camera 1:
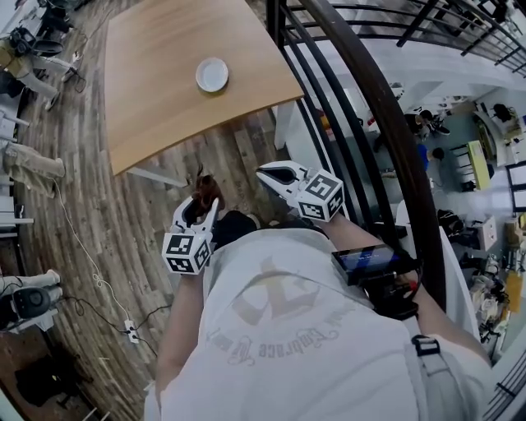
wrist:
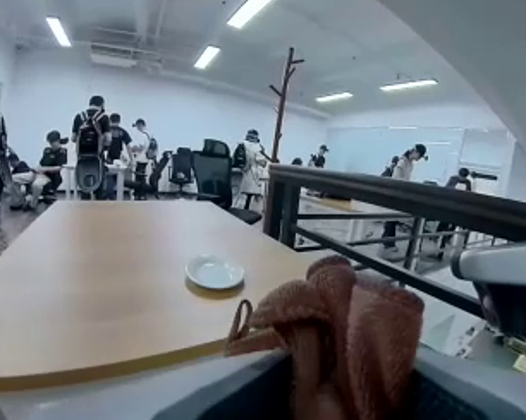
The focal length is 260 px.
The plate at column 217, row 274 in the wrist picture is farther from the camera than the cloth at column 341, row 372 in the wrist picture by 0.48 metres.
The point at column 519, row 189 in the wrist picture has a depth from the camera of 3.11 metres.
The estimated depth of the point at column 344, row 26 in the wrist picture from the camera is 3.13 metres.
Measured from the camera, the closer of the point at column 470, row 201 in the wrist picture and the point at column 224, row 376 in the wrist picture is the point at column 224, row 376 in the wrist picture.
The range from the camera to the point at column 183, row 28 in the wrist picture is 4.14 metres.
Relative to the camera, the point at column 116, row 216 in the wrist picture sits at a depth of 0.92 metres.
